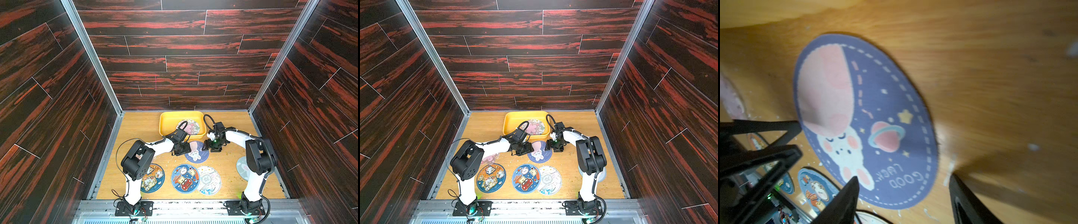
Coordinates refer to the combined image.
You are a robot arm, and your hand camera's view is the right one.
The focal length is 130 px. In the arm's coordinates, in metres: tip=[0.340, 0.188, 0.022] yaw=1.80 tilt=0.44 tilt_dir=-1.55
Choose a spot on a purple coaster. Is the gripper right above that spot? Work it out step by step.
Purple coaster: at (875, 116)
Spot straight below the gripper: (908, 167)
Error right in the picture ≈ -0.031 m
Error up in the picture ≈ 0.039 m
Picture right, in the arm's axes = (cos(yaw), sin(yaw)) = (cos(1.80), sin(1.80)) = (-0.227, 0.974)
Picture up, in the arm's axes = (-sin(yaw), cos(yaw)) = (-0.974, -0.227)
Move = error right × picture right + error up × picture up = -0.031 × (-0.227, 0.974) + 0.039 × (-0.974, -0.227) = (-0.031, -0.039) m
Goal = tip + move = (0.340, 0.188) + (-0.031, -0.039) = (0.309, 0.149) m
Distance to move = √((-0.031)² + (-0.039)²) = 0.050 m
Lined up (within 0.02 m)? 0.050 ≥ 0.02, so no
